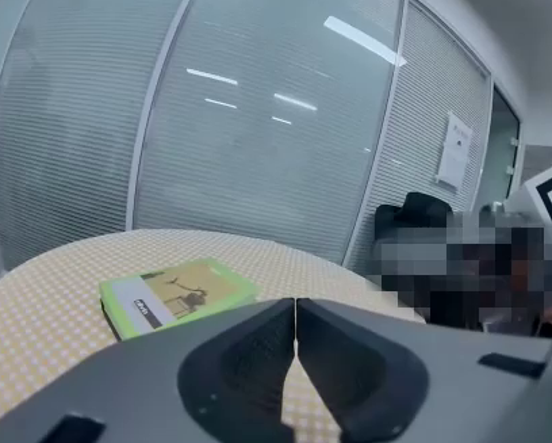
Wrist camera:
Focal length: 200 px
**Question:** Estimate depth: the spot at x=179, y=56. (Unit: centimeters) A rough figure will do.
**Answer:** Roughly 65 cm.

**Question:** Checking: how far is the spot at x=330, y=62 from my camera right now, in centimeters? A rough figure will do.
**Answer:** Its depth is about 77 cm.

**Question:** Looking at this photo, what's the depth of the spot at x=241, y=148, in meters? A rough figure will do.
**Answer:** 0.83 m or so.

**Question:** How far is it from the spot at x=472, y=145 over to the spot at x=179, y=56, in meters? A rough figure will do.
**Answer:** The distance is about 1.95 m.

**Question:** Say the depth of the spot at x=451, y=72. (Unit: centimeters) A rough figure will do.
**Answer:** I'd say 89 cm.

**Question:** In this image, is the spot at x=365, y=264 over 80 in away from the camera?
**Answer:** nope

